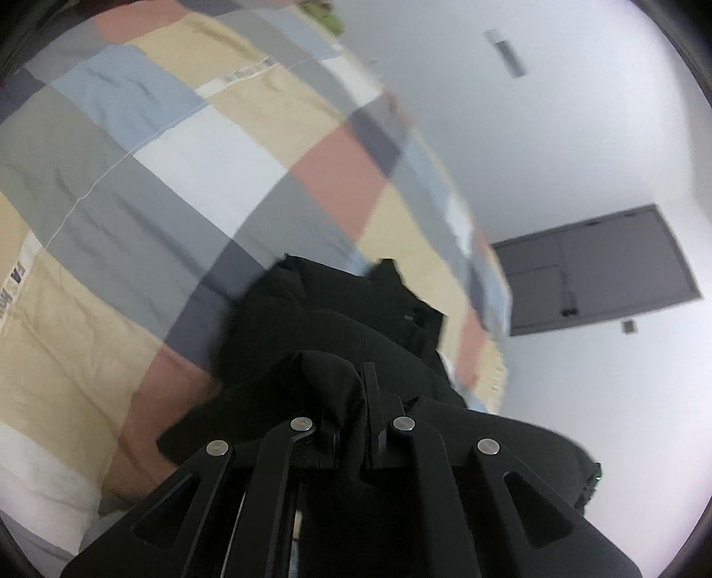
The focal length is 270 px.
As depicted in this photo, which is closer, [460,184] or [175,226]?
[175,226]

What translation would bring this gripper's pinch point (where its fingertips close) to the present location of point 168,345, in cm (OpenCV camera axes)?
(-20.2, 1.8, 12.3)

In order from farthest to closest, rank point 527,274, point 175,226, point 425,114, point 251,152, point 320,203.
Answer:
point 527,274, point 425,114, point 320,203, point 251,152, point 175,226

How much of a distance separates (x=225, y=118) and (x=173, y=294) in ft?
0.926

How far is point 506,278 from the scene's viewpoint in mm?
1870

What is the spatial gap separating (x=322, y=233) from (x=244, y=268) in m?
0.157

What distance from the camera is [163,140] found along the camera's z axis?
25.8cm

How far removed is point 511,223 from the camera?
6.247 ft

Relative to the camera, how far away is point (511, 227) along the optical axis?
6.321 ft

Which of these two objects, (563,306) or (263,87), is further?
(563,306)

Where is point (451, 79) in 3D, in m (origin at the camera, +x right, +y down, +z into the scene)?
(0.615, -1.332, 1.184)

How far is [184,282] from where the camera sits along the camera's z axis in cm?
27.6

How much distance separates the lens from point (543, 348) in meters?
1.369

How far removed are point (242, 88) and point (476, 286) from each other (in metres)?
0.901

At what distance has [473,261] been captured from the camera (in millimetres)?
922

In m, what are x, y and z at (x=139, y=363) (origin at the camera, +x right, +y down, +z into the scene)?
(-0.227, 0.070, 0.226)

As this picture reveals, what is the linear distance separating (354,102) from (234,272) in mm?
560

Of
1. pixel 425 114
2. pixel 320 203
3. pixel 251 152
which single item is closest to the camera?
pixel 251 152

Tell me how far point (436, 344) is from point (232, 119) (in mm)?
563

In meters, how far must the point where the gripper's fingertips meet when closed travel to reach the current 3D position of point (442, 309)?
0.614

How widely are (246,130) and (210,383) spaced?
376mm

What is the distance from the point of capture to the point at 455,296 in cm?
76.1

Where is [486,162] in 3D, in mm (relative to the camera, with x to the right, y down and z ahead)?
(954, -951, 1586)

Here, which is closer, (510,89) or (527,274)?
(510,89)

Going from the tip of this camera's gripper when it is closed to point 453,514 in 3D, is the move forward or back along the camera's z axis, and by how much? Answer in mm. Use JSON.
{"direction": "back", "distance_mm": 90}

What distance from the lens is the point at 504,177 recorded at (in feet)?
5.276

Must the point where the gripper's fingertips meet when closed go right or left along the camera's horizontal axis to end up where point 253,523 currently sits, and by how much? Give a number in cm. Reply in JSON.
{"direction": "left", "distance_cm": 2.0}
